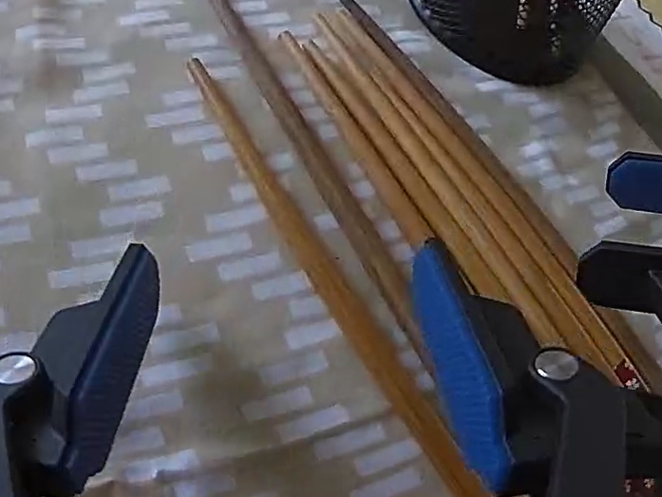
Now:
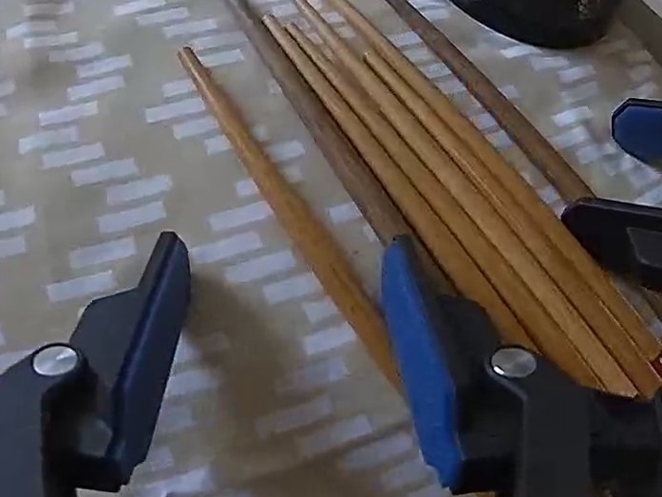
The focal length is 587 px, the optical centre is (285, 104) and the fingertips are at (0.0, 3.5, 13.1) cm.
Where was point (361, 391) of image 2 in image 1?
[340, 383]
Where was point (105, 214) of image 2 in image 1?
[107, 209]
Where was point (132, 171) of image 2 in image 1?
[133, 171]
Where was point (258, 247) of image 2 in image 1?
[249, 247]
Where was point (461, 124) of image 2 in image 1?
[455, 146]
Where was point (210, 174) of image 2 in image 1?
[206, 179]
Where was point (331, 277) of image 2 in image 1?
[321, 276]
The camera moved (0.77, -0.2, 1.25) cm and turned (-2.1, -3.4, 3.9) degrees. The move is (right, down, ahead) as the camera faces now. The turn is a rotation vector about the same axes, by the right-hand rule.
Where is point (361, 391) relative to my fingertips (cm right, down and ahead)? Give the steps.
Same point in image 1: (340, 383)
Lens distortion: noticeable, but triangulation still works here
With the camera's turn undone = (340, 383) rotated by (2.1, 3.4, -3.9) degrees = (392, 354)
Disparity in y = 354 - 391 = -37 px
Pixels from centre = 354 - 104 = 250 px
Depth = (focal length * move down - pixels from centre * move ahead) / disparity = (587 * (-0.2) - 250 * 1.25) / (-37) = (-117.4 - 312.5) / (-37) = -429.9 / (-37) = 11.6 cm
Right of the camera ≈ 1.6 cm
Down from the camera ≈ 6.3 cm
Offset = (right, down, depth) - fingertips = (1.6, 6.3, 11.6) - (0.0, 3.5, 13.1) = (1.6, 2.8, -1.5) cm
Between the fingers? no
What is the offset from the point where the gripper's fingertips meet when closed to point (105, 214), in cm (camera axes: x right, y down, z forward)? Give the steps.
Same point in image 1: (107, 209)
Lens distortion: small
With the camera's turn undone = (107, 209) rotated by (2.1, 3.4, -3.9) degrees = (152, 196)
Disparity in x = 152 - 105 = 47 px
Pixels from centre = 152 - 285 = -133 px
Depth = (focal length * move right - pixels from centre * move ahead) / disparity = (587 * 0.77 - (-133) * 1.25) / 47 = (451.99 - (-166.25)) / 47 = 618.24 / 47 = 13.2 cm
Right of the camera ≈ -4.2 cm
Down from the camera ≈ 2.6 cm
Offset = (right, down, depth) - fingertips = (-4.2, 2.6, 13.2) - (0.0, 3.5, 13.1) = (-4.2, -0.9, 0.1) cm
Between the fingers? maybe
